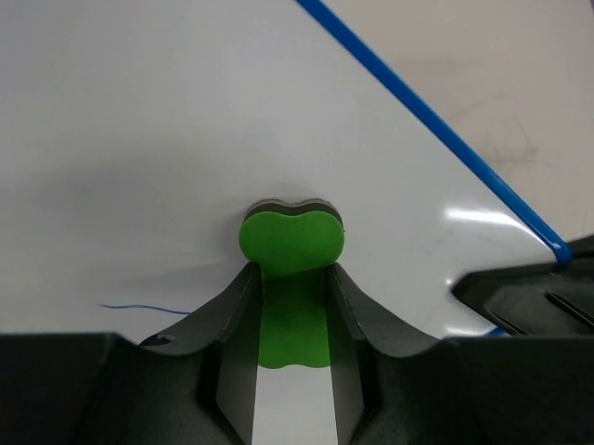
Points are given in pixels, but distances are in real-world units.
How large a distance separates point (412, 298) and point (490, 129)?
278 mm

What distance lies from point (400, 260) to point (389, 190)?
3.2 cm

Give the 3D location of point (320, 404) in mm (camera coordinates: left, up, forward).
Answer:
(-10, -86, 177)

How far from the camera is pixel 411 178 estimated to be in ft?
0.457

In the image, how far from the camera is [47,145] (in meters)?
0.134

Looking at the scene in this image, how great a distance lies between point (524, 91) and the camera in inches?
15.38

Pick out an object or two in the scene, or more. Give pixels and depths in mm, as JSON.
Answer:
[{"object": "small green eraser", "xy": [290, 243], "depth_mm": 128}, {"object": "thin blue stroke", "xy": [139, 306], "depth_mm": 158}, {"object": "whiteboard", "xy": [187, 111], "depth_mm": 130}]

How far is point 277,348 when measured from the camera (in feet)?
0.479

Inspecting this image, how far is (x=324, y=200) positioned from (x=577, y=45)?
49.6cm

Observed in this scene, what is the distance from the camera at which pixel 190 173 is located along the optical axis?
137 millimetres

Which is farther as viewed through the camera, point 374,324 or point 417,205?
point 417,205

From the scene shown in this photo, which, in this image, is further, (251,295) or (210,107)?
(210,107)

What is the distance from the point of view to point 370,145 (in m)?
0.134

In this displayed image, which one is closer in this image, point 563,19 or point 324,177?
point 324,177

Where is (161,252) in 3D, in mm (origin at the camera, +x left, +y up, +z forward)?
(56, -10, 148)

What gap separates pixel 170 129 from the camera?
132mm

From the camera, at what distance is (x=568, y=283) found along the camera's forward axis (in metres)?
0.146

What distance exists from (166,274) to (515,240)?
14.2 centimetres
